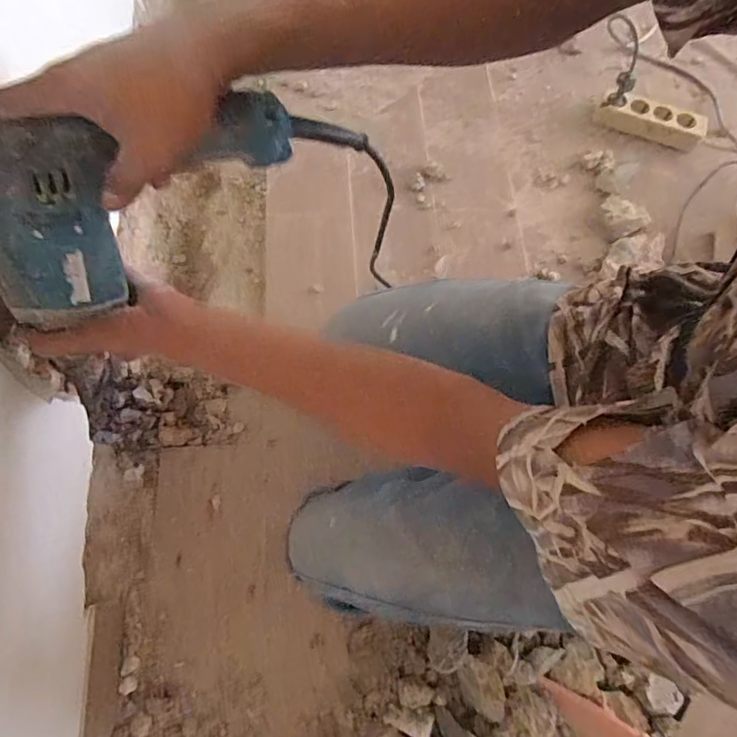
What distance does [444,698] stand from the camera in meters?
0.622

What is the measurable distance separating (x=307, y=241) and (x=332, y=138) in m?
0.508

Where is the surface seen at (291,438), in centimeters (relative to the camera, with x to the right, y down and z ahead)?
(-11.2, 10.1, 75.8)

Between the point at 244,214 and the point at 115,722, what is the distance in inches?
29.20

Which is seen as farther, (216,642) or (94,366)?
(94,366)

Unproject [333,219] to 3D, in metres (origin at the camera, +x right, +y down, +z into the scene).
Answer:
(-0.060, -0.256, 0.901)

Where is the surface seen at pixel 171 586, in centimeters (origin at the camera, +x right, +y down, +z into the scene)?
(-25.6, 28.3, 67.9)

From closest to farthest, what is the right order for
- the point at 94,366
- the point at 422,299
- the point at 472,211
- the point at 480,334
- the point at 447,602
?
the point at 447,602, the point at 480,334, the point at 422,299, the point at 94,366, the point at 472,211

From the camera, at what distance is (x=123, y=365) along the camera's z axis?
763 mm

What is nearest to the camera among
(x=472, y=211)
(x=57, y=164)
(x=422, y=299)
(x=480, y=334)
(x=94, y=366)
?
(x=57, y=164)

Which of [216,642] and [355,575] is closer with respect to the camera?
[355,575]

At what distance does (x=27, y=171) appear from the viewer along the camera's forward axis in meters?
0.298

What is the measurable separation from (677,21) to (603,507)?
26.3 cm

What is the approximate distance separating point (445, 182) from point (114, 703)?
91.5 cm

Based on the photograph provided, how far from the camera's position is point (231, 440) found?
75.8 centimetres

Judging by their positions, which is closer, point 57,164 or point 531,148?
point 57,164

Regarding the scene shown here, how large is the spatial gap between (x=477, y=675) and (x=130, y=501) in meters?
0.493

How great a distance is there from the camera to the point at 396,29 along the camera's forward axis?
1.113 feet

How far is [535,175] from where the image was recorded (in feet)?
3.183

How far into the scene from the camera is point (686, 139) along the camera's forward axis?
98.1 centimetres

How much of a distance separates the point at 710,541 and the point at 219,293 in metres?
0.784

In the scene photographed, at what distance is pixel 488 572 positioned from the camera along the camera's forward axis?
0.501 meters

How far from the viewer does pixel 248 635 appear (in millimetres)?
670
